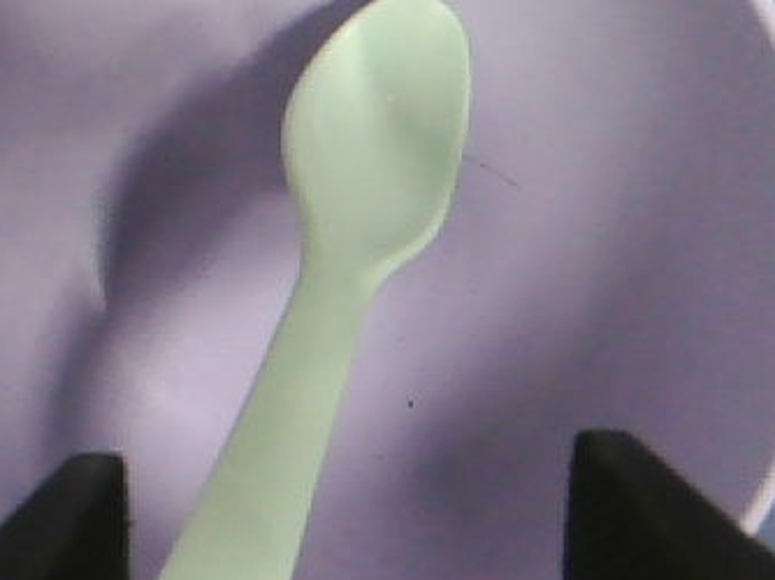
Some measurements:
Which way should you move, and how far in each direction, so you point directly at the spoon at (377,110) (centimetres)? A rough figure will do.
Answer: right: 1 centimetre / up: 2 centimetres
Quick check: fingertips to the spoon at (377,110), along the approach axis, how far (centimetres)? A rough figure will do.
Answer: 9 centimetres
